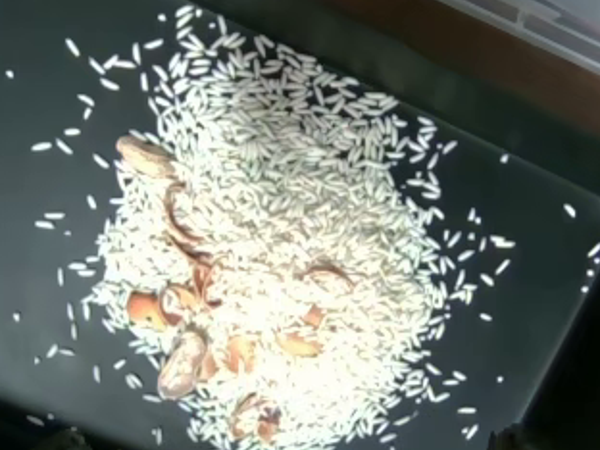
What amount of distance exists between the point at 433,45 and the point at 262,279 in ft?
0.33

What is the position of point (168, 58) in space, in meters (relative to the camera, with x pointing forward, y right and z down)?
(0.210, -0.044, -0.056)

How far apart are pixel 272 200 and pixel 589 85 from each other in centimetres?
12.2

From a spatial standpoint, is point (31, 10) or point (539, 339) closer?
point (31, 10)

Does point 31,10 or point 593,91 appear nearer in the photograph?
point 31,10

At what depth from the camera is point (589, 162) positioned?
217 mm

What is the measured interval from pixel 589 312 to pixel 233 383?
13.6 centimetres

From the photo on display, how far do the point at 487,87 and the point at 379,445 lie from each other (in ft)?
0.45

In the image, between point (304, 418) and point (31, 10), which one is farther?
point (304, 418)

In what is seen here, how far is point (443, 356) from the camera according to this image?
0.23 meters

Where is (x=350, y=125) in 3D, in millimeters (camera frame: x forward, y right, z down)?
(219, 17, -34)

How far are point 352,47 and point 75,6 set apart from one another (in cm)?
9.2

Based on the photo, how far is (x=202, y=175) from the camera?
215 millimetres

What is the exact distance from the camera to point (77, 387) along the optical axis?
22.4 centimetres

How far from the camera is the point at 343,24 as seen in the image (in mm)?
205

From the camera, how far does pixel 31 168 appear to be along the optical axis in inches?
8.31

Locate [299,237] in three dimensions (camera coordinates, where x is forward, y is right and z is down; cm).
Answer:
(21.9, -0.1, 0.5)

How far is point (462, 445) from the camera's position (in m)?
0.24

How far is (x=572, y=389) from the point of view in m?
0.23

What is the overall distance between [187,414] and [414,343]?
88 millimetres

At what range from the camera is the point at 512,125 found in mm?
216
